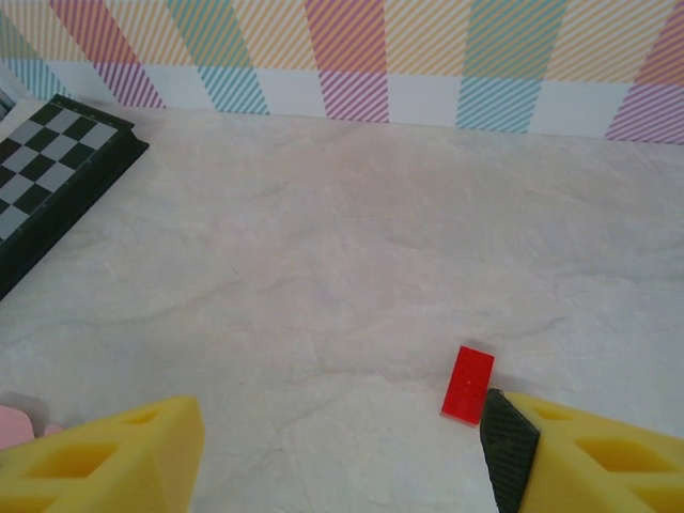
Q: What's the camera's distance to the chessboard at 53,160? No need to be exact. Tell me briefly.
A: Somewhere near 565 millimetres.
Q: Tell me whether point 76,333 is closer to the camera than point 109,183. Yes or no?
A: Yes.
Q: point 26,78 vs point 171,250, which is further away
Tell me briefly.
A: Point 26,78 is further.
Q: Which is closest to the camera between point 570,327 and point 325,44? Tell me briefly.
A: Should be point 570,327.
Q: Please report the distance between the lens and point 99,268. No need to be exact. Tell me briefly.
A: It's 515 millimetres away.
